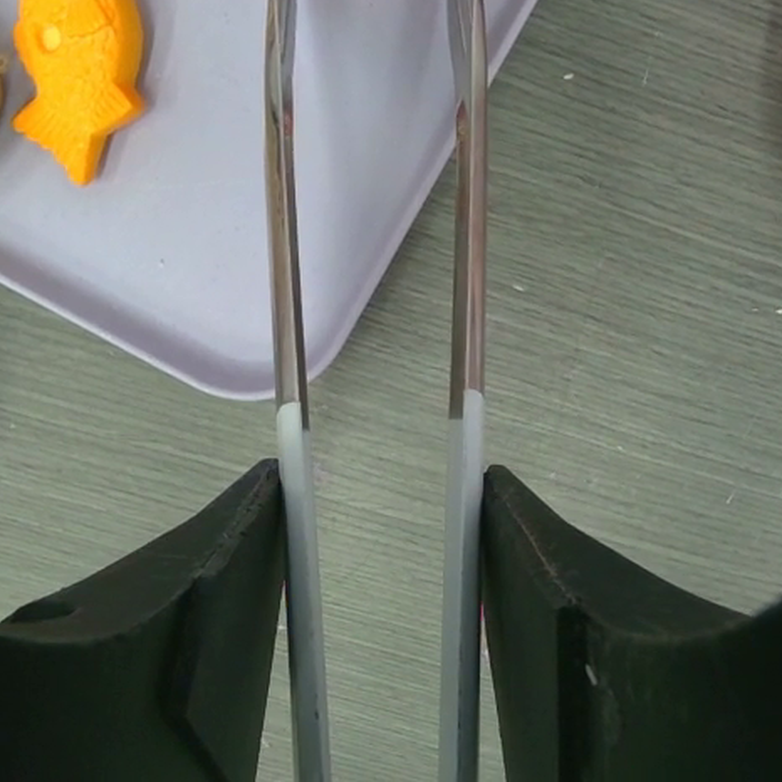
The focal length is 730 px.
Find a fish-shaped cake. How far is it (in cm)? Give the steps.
Position in the image: (79, 36)
Edge pixels: (32, 80), (135, 80)
Size in pixels = 135 − 32 = 103 px
Actual size ≈ 2.9 cm
Depth = focal length × actual size ÷ size in pixels = 730 × 2.9 ÷ 103 = 20.6 cm
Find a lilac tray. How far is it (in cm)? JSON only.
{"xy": [133, 252], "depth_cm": 23.0}
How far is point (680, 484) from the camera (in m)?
0.248
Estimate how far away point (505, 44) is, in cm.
20.2
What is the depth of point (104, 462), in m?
0.252
